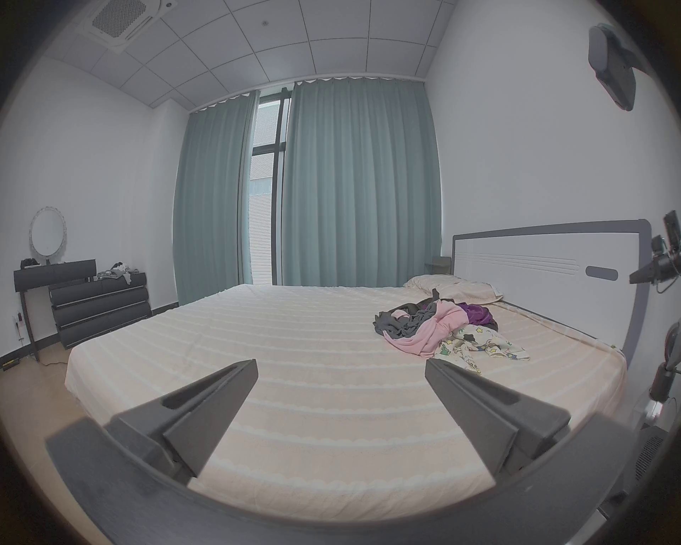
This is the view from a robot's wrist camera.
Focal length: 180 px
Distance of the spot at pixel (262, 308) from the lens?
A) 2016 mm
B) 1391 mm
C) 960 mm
C)
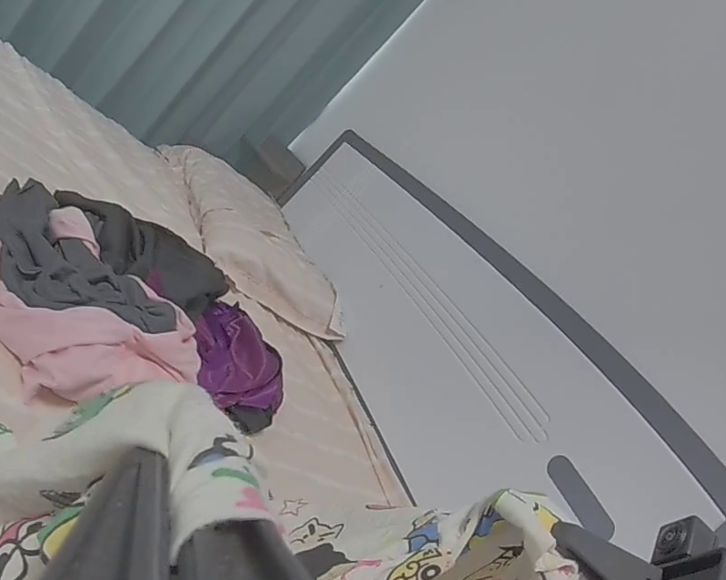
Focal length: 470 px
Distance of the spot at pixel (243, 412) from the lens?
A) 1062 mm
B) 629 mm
B)
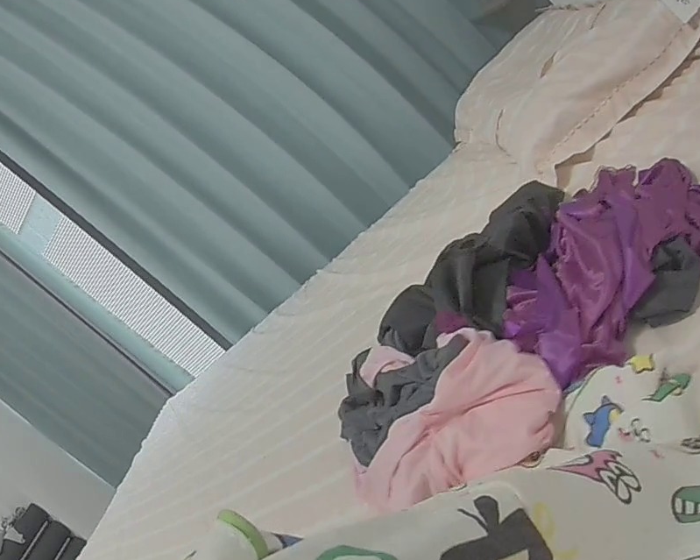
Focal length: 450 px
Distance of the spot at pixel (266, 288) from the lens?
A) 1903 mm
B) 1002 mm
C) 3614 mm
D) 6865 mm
A)
